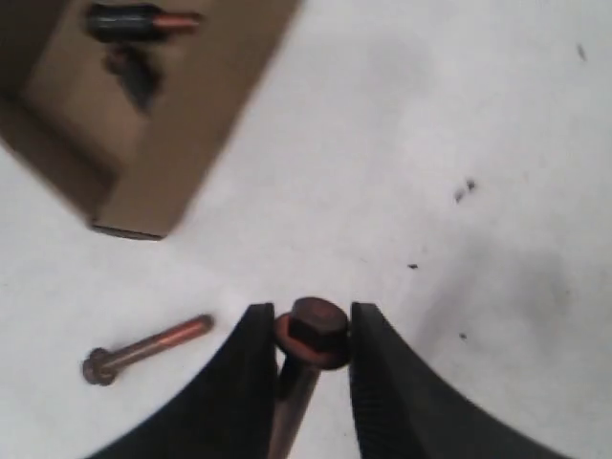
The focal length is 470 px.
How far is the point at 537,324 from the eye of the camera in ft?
0.685

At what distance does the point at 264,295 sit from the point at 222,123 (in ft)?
0.325

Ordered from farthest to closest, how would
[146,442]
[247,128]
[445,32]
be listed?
[247,128], [445,32], [146,442]

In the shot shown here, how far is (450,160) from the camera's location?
232 mm

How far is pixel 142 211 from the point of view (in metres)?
0.250

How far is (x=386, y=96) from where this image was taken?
24.8 centimetres

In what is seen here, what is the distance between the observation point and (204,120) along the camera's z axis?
0.255 meters

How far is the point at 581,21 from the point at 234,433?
9.35 inches

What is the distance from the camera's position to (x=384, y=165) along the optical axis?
24.3 centimetres

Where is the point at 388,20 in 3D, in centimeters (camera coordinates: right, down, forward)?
(4.4, -10.1, 25.4)

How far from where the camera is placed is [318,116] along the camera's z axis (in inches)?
10.24

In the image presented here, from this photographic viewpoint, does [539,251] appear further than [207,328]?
No

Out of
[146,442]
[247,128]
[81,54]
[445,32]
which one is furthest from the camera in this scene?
[81,54]

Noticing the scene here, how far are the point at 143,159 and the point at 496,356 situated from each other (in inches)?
7.45

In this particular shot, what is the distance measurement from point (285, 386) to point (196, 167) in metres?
0.178

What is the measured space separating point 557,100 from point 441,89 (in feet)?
0.172

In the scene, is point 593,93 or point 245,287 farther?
point 245,287

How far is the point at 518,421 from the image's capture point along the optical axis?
0.205 meters

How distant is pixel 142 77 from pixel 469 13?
0.193 metres

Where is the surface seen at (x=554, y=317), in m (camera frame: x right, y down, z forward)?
(0.107, 0.047, 0.207)

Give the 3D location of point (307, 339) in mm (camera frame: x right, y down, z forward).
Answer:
(0, 30, 108)

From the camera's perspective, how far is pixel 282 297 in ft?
0.823
